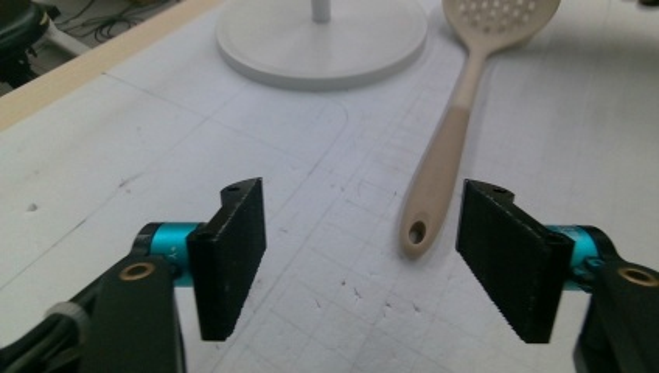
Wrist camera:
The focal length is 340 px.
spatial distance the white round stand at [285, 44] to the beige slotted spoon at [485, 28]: 19.1 centimetres
